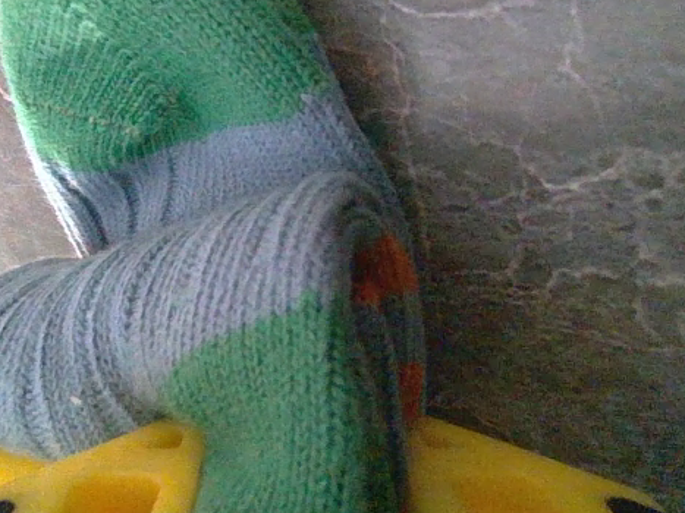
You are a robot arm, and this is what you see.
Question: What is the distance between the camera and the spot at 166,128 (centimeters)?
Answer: 9.4

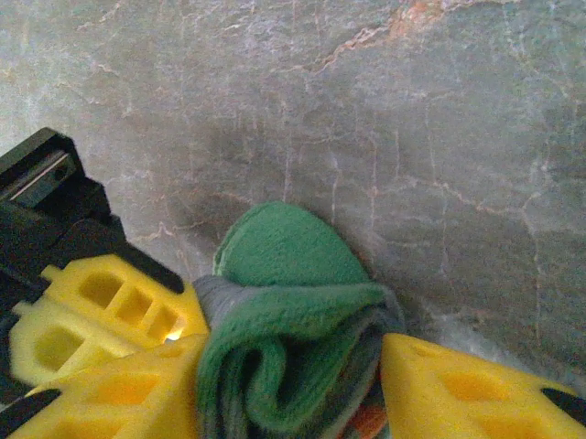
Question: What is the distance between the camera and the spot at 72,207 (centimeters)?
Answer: 13.5

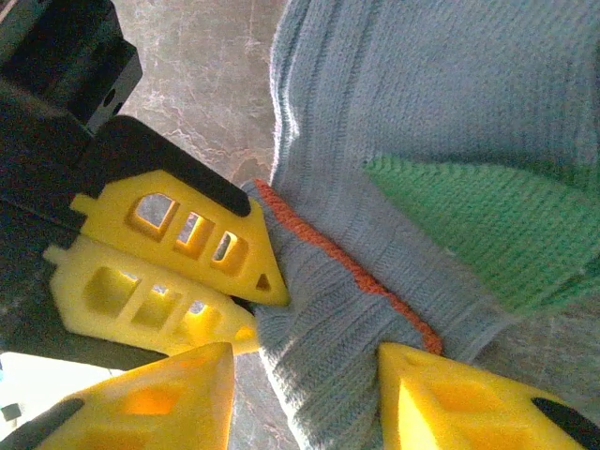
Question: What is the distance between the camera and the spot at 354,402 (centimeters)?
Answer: 8.4

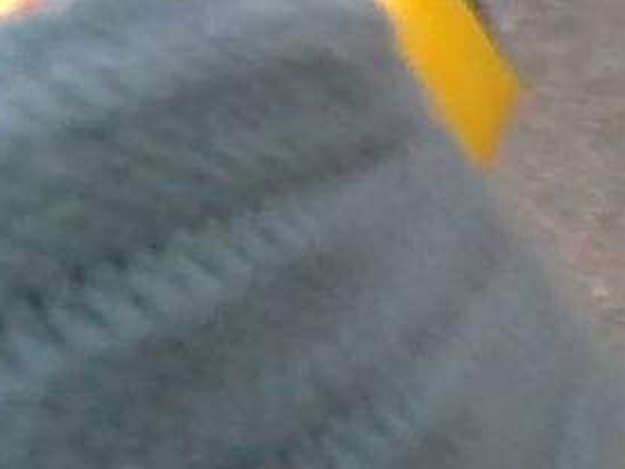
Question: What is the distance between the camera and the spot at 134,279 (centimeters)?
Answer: 5.0

